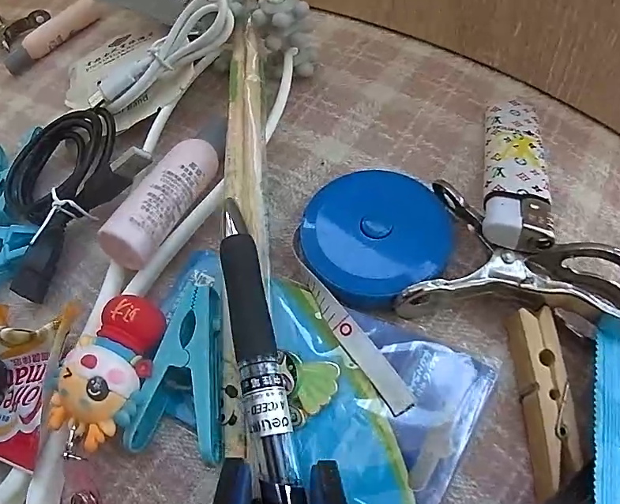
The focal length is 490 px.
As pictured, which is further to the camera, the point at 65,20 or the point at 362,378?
the point at 65,20

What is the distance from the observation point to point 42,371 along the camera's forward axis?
14.5 centimetres

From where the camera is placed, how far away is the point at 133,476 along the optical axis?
0.440 feet

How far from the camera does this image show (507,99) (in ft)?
0.647

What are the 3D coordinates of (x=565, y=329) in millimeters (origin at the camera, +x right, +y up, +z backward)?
(84, -22, -142)

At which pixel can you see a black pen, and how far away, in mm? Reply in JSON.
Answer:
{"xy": [251, 295], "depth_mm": 132}

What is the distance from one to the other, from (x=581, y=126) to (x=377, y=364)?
5.76 inches

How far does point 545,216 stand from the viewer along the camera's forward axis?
0.136 meters

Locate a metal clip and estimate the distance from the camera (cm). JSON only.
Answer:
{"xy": [531, 287], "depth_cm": 13.5}

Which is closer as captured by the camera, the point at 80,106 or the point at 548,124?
the point at 548,124

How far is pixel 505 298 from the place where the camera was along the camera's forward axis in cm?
14.3

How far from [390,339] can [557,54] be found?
147 mm

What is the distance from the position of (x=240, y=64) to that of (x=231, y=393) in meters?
0.124

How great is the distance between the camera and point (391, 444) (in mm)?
124

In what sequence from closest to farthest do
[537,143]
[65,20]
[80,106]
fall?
[537,143] < [80,106] < [65,20]

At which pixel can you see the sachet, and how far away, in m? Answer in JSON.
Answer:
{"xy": [14, 389], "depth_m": 0.143}

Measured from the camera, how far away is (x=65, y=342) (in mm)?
160

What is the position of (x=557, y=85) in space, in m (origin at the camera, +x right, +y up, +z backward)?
(0.109, 0.079, -0.190)

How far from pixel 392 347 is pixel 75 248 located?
0.130 meters

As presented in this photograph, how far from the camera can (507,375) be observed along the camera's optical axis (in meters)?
0.138

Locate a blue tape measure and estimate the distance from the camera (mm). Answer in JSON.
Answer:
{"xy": [373, 231], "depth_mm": 153}
